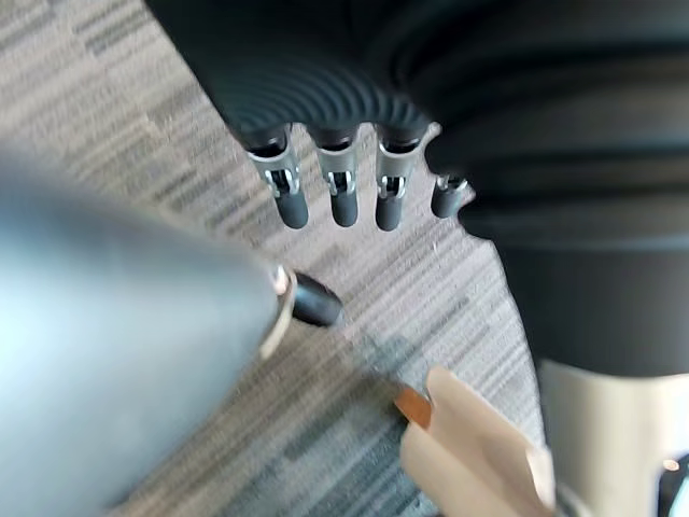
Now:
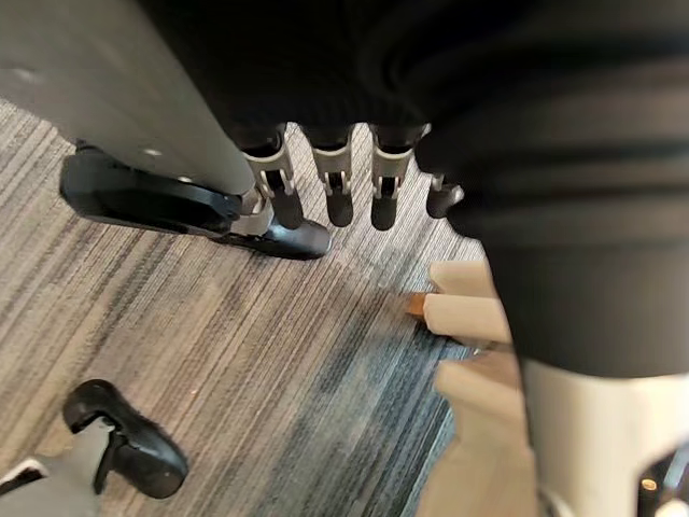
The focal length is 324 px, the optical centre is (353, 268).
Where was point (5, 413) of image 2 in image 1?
out of view
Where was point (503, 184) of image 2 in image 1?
on the gripper
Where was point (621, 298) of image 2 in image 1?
on the gripper
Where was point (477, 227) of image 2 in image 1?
on the gripper
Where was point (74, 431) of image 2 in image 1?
hidden
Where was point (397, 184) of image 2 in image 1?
on the gripper
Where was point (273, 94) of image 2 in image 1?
on the gripper
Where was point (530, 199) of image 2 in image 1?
on the gripper
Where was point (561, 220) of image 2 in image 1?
on the gripper
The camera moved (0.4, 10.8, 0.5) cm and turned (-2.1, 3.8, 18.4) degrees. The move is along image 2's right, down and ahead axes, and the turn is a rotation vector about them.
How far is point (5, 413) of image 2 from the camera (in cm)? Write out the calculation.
Same point in image 1: out of view, so can't triangulate
Depth by eye ~ 41.8 cm
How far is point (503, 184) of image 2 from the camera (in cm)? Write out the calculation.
Same point in image 1: it moves with the camera, so can't triangulate
Depth by eye ~ 5.7 cm
